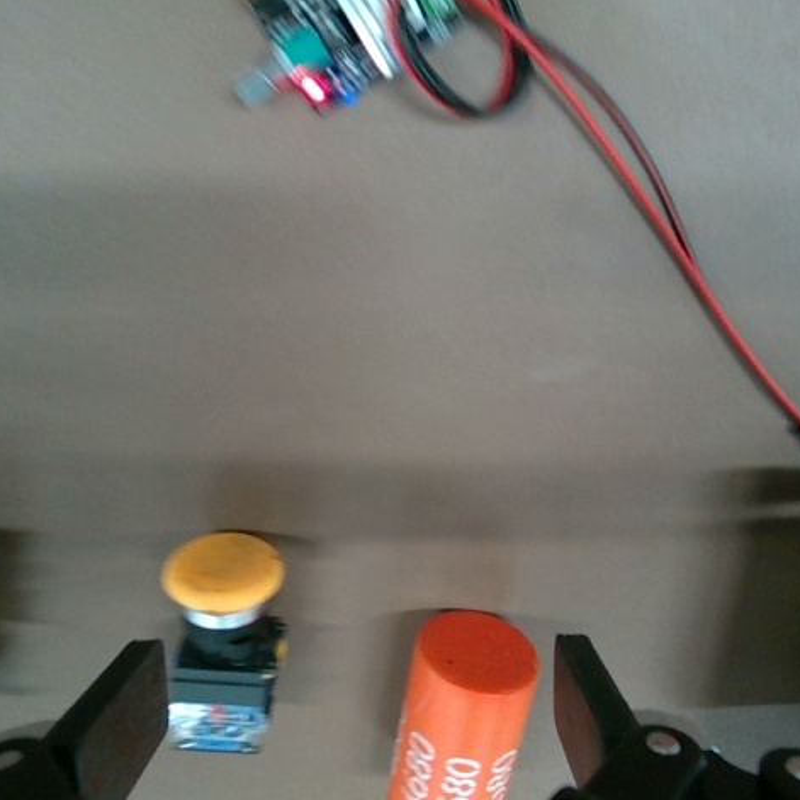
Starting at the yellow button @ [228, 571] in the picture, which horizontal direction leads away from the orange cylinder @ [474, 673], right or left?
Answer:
left
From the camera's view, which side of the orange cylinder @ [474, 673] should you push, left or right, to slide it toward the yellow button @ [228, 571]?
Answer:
right
